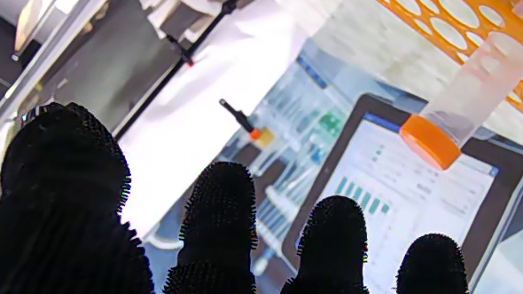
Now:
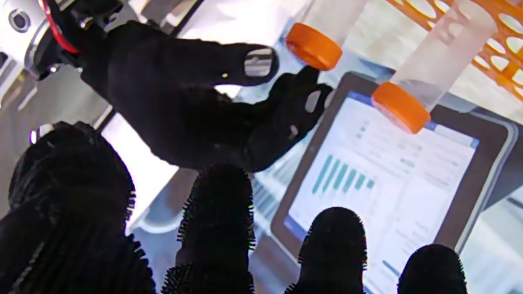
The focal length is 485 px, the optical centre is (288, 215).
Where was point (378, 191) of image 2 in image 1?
[392, 216]
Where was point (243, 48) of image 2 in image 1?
moved
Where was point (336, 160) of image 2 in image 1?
[350, 182]
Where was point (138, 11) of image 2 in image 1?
[157, 26]
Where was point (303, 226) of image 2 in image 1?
hidden
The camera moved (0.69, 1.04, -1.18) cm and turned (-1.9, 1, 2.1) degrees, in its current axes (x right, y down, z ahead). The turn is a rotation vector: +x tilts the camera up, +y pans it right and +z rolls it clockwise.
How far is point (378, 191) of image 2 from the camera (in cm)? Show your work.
Match in image 1: (392, 216)
Lens distortion: small
With the camera's turn undone = (392, 216) rotated by (1.9, -1, -2.1) degrees = (383, 196)
Disparity in x = 383 - 378 = 5 px, too small to triangulate
Depth by eye ≈ 83.7 cm
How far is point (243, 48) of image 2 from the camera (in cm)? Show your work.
Match in image 1: it moved, so can't triangulate
Depth by eye ≈ 26.6 cm
